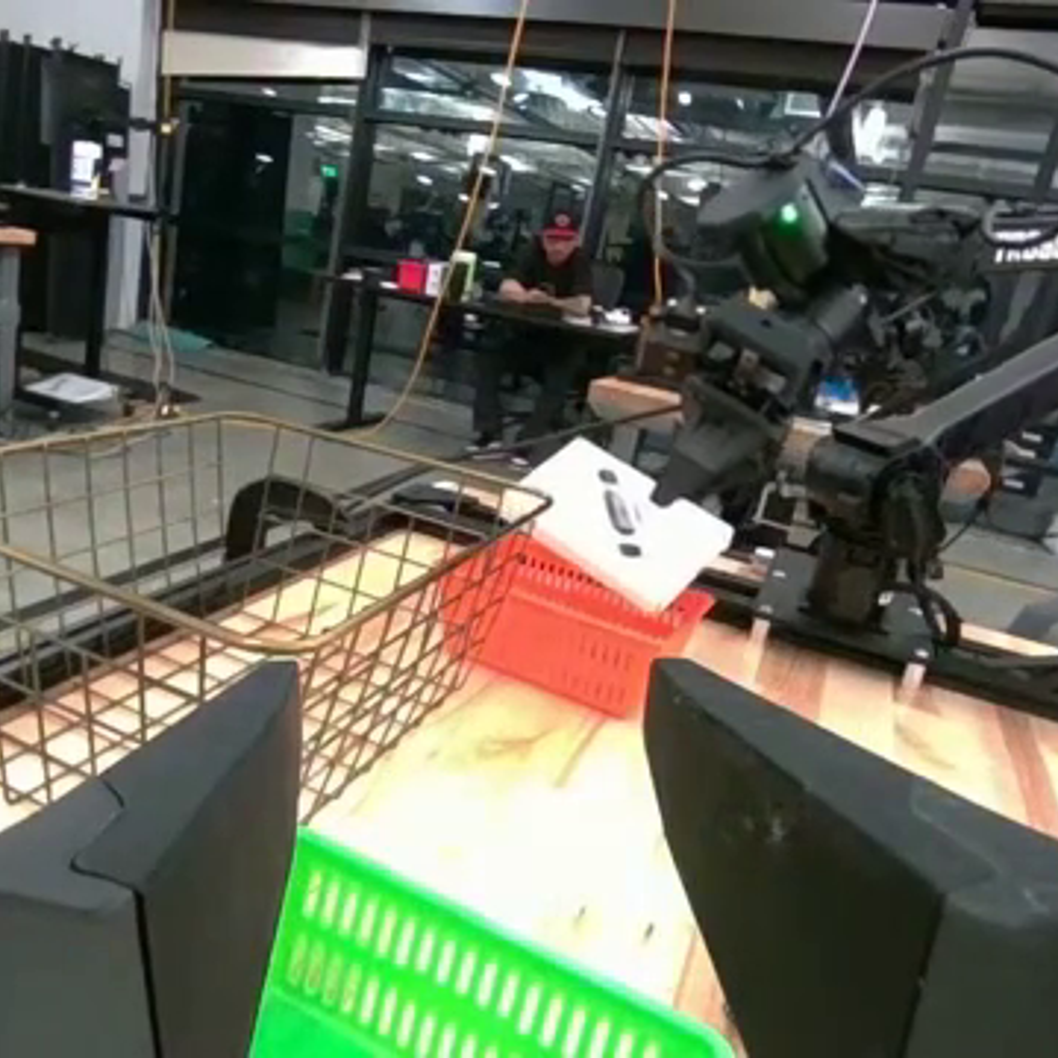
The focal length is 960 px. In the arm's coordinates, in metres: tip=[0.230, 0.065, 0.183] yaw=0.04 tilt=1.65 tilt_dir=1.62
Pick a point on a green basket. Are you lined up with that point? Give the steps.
Green basket: pixel (401, 980)
Where the gripper would land if lowered vertically: below the picture
Gap right in the picture ≈ 0.019 m
Gap up in the picture ≈ 0.144 m
Picture right, in the arm's axes = (cos(yaw), sin(yaw)) = (cos(0.04), sin(0.04)) = (0.999, 0.040)
Picture up, in the arm's axes = (-sin(yaw), cos(yaw)) = (-0.040, 0.999)
Move = gap right × picture right + gap up × picture up = 0.019 × (0.999, 0.040) + 0.144 × (-0.040, 0.999) = (0.013, 0.145) m
Target = tip + move = (0.230, 0.065) + (0.013, 0.145) = (0.243, 0.210) m
Length of the move = √(0.013² + 0.145²) = 0.146 m
Lined up (within 0.02 m)? 0.146 ≥ 0.02, so no
